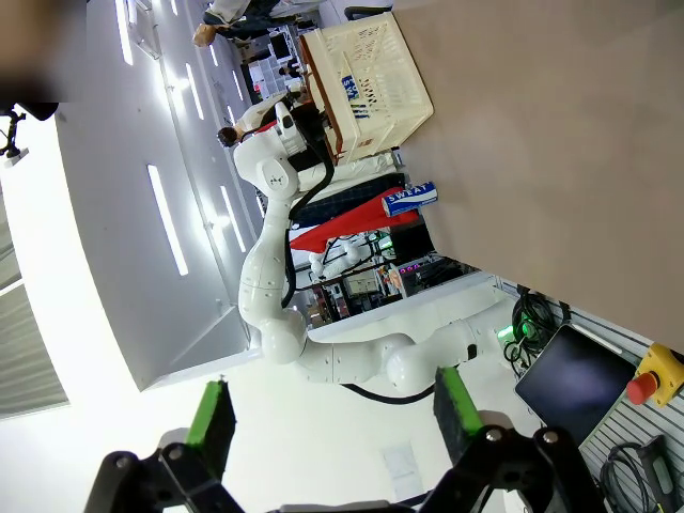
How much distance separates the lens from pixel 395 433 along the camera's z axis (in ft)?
6.339

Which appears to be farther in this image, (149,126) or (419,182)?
(149,126)

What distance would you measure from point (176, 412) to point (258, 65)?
696.0 cm

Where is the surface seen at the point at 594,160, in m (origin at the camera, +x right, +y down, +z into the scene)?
(0.259, -0.106, 0.322)

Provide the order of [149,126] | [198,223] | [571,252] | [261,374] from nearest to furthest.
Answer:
[571,252] → [261,374] → [149,126] → [198,223]

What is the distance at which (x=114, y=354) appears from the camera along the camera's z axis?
79.85 inches

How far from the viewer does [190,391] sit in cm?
203.6

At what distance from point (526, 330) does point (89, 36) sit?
3.704 m

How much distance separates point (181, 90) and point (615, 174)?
5.647 metres

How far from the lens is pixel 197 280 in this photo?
3756 millimetres

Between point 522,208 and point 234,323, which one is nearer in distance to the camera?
point 522,208

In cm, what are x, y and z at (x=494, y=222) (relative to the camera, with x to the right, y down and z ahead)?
(27.0, -7.4, 64.1)

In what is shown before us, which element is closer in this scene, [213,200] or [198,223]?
[198,223]

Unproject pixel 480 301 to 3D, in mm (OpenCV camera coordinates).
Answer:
(798, 216, 2103)

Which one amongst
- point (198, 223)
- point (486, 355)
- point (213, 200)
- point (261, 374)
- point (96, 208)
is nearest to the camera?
point (486, 355)

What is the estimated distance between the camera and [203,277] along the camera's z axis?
3.988 m

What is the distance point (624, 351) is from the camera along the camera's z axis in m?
0.525

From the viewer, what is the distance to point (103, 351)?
2.027 metres

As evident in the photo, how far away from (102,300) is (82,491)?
1687 millimetres

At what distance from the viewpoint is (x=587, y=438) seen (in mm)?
490

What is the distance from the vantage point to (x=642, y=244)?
0.942 feet

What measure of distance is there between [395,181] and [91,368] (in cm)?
223.0

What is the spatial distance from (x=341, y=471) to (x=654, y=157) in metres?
2.141
